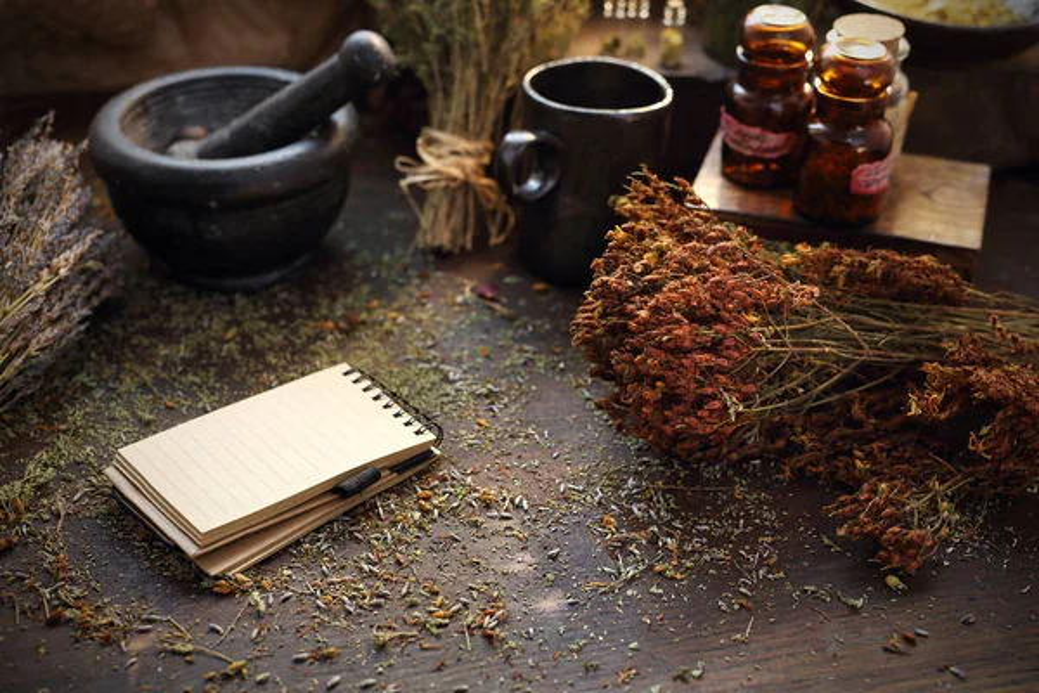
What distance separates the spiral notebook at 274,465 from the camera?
About 72.3 centimetres
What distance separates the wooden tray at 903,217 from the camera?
About 81.2 centimetres
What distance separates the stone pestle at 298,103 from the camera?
About 81.1 centimetres
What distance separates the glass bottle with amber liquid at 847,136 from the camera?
About 77.6 centimetres
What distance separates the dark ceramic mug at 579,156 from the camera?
About 82.8 centimetres
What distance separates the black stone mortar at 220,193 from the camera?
About 79.0 centimetres
